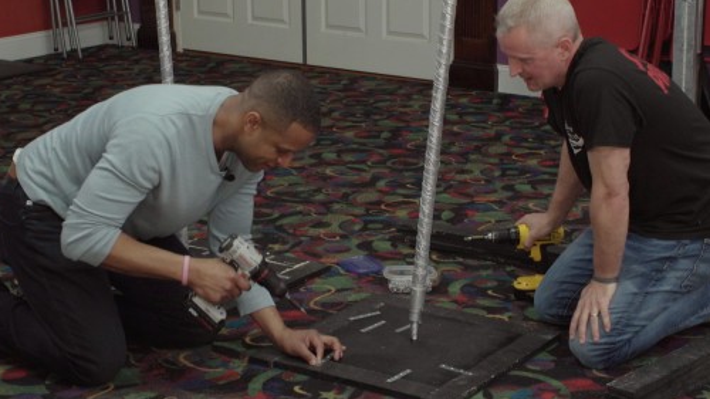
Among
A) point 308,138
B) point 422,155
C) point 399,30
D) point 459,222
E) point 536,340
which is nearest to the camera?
point 308,138

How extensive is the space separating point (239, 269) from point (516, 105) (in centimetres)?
367

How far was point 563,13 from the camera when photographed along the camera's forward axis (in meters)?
3.48

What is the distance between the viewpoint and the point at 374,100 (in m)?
6.97

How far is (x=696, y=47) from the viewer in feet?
18.4

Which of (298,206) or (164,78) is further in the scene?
(298,206)

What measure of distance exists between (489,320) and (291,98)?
3.86 feet

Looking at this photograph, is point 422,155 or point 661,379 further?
point 422,155

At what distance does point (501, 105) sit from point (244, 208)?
339 cm

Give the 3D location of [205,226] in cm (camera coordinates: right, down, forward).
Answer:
(-54, 10, 506)

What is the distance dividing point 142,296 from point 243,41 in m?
4.43

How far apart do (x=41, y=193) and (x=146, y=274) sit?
0.42m

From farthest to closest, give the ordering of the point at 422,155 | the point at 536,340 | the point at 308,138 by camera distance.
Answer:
the point at 422,155 > the point at 536,340 > the point at 308,138

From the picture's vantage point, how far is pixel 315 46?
25.5ft

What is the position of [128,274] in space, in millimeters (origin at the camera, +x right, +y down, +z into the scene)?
(-569, 189, 3520)

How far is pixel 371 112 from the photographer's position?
21.9 ft

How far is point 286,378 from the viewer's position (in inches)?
145

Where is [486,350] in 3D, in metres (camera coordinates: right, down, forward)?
(0.36, 0.41, 3.79)

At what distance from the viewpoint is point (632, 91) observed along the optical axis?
3.53 m

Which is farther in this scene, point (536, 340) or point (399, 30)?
point (399, 30)

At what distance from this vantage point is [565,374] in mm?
3675

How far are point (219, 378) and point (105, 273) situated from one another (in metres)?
0.40

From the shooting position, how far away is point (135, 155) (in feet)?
10.6
